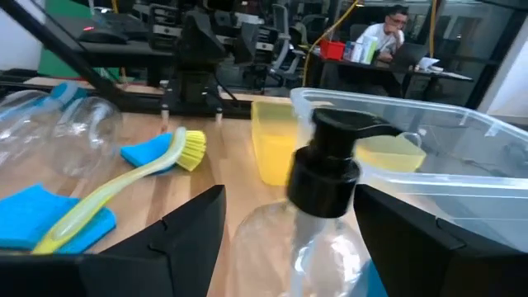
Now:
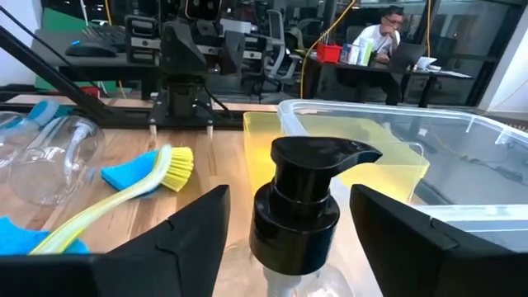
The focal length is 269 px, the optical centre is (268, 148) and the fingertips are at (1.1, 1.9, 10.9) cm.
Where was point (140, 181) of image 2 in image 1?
[156, 159]
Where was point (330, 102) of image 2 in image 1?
[339, 92]
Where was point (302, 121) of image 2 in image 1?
[312, 108]
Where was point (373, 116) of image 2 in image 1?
[377, 108]
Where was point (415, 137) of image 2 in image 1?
[414, 131]
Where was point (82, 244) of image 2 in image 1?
[109, 211]
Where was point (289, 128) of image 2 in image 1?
[300, 113]
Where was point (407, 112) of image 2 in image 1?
[410, 104]
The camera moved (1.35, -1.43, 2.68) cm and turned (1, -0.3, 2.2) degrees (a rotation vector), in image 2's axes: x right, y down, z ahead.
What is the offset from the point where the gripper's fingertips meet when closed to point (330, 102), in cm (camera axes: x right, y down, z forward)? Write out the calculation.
Match in image 1: (339, 92)
Lens distortion: small
Without the rotation = (339, 92) rotated by (-1, 0.3, -2.2) degrees = (338, 94)
Shift in x = 338 - 330 = 8 px, too small to triangulate
Estimated depth: about 28.6 cm
Right of the camera = (x - centre x) * depth / focal length = (330 - 268) * 28.6 / 269 = 6.6 cm
Down from the camera = (y - centre y) * depth / focal length = (102 - 148) * 28.6 / 269 = -4.9 cm
From the fingertips = (right, down, depth) - fingertips = (6.6, -4.9, 28.6) - (1.1, 1.9, 10.9) = (5.5, -6.8, 17.7) cm
Is that point where the fingertips would close? no
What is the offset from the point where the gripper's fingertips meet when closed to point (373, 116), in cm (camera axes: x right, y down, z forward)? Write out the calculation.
Match in image 1: (377, 108)
Lens distortion: small
Without the rotation = (377, 108) rotated by (-1, 0.3, -2.2) degrees = (377, 109)
Shift in y = 109 - 116 = -7 px, too small to triangulate
Estimated depth: about 29.3 cm
Right of the camera = (x - centre x) * depth / focal length = (373 - 268) * 29.3 / 269 = 11.4 cm
Down from the camera = (y - centre y) * depth / focal length = (116 - 148) * 29.3 / 269 = -3.5 cm
From the fingertips = (right, down, depth) - fingertips = (11.4, -3.5, 29.3) - (1.1, 1.9, 10.9) = (10.3, -5.4, 18.4) cm
Is that point where the fingertips would close? no
